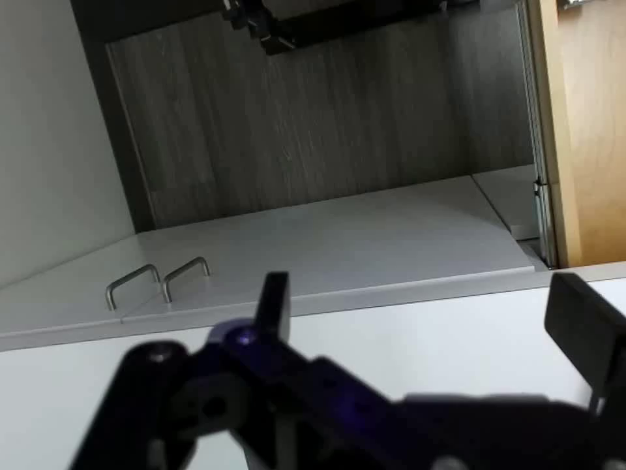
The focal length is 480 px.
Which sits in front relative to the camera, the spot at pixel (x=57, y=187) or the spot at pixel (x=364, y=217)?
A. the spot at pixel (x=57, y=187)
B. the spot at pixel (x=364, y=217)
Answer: B.
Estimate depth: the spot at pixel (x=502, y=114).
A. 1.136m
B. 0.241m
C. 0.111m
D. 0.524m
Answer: A.
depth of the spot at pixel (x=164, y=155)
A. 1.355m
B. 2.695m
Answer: A.
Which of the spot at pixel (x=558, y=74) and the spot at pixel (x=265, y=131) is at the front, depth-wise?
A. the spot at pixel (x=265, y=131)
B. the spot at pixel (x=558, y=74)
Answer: B.
